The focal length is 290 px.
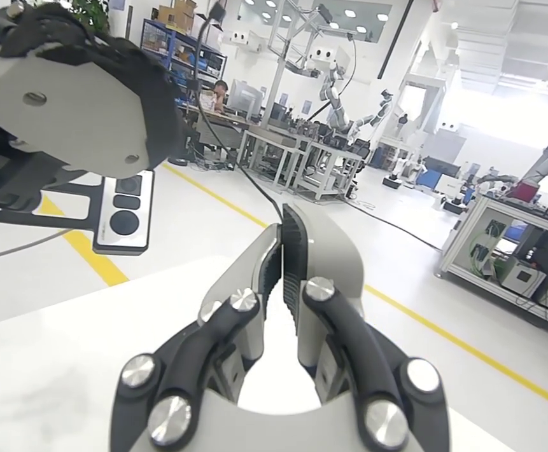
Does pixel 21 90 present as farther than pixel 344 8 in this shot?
No

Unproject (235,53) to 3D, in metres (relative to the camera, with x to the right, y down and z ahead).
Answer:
(-0.750, -3.457, 5.618)

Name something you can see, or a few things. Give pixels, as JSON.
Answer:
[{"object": "zip tie", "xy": [244, 173]}]

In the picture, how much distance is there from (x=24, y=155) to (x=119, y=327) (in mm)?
360

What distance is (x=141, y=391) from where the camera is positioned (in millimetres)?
66

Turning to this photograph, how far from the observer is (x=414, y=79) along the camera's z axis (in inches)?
223.04

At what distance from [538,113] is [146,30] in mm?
7127

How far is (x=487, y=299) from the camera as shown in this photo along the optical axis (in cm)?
280.3

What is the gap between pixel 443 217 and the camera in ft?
17.467

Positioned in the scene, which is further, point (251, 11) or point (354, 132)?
point (251, 11)

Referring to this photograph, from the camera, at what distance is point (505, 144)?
535.7cm

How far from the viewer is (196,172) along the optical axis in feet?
11.907

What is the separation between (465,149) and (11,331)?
7.124 metres

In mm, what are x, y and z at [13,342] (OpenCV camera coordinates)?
(-301, 135, 340)

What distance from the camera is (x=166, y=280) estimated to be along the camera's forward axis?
1.743ft

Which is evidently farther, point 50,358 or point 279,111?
point 279,111

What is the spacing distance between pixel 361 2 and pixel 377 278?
6026 mm

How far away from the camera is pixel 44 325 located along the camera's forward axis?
0.371 m
